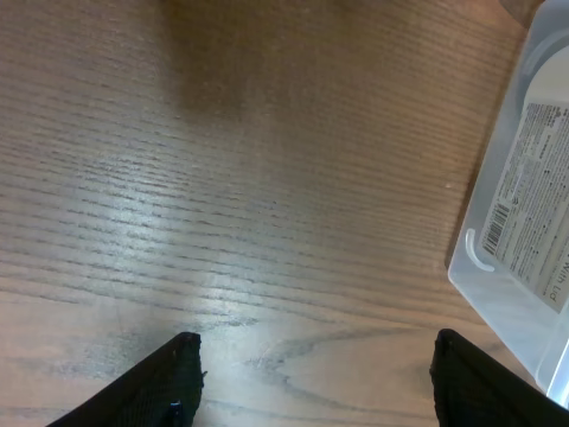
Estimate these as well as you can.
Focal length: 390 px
[INFO] the surface at (x=96, y=233) or the surface at (x=462, y=208) in front: surface at (x=96, y=233)
[INFO] measured distance the surface at (x=429, y=182) to the surface at (x=6, y=177) (m): 0.20
[INFO] camera depth of the surface at (x=38, y=303) (m): 0.20
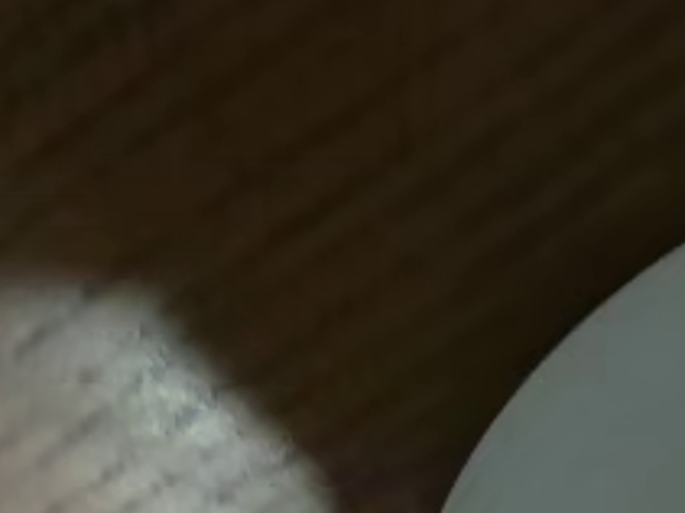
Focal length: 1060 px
[INFO] measured distance the surface at (x=683, y=40) to the surface at (x=202, y=53) (m): 0.04
[INFO] camera depth of the surface at (x=410, y=267) (m): 0.09
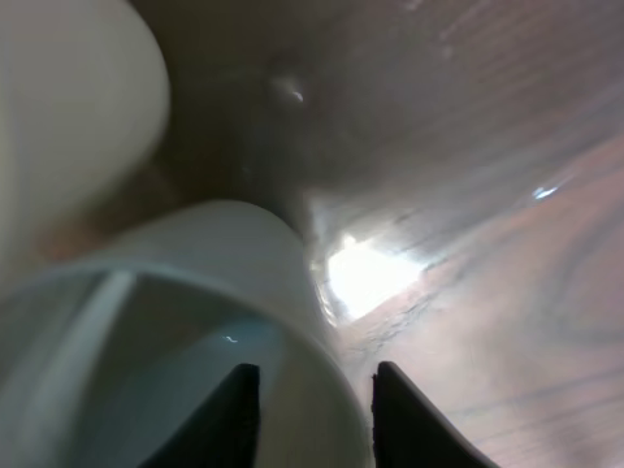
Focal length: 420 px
[INFO] measured distance the surface at (x=147, y=203) to the surface at (x=300, y=232) (m): 0.05
[INFO] camera depth of the surface at (x=21, y=38) (m): 0.13
